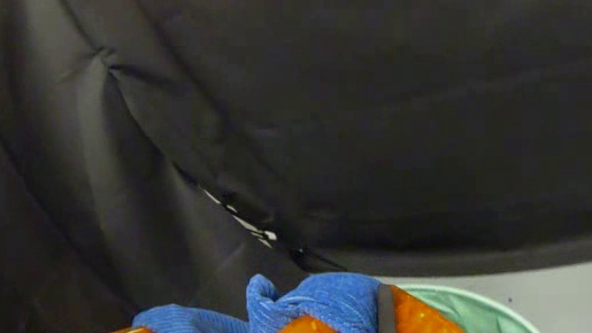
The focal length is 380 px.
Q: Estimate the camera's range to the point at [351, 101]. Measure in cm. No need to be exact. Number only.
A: 73
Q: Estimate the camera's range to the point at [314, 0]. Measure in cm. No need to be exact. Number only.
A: 62
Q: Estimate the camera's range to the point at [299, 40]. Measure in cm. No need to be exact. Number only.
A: 68
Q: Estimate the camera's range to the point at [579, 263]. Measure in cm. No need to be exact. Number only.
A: 90
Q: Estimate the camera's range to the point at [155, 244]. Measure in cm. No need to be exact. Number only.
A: 88
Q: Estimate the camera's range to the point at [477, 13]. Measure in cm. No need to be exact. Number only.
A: 53
